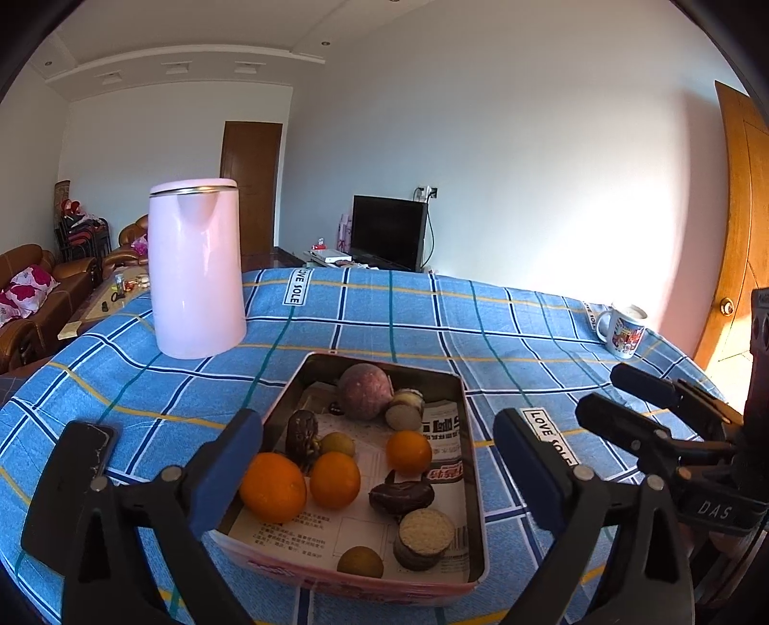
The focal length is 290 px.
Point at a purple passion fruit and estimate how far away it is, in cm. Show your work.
Location: (365, 391)
Endpoints: (336, 392), (394, 392)
Apparent size = 394 − 336 = 58 px
Real size ≈ 5.0 cm
Distance = focal length × real size ÷ apparent size = 290 × 5.0 ÷ 58 = 25.0 cm
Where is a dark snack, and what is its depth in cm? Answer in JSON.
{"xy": [402, 496], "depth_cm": 15.9}
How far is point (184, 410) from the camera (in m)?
0.230
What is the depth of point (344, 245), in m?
2.442
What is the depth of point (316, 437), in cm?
20.5
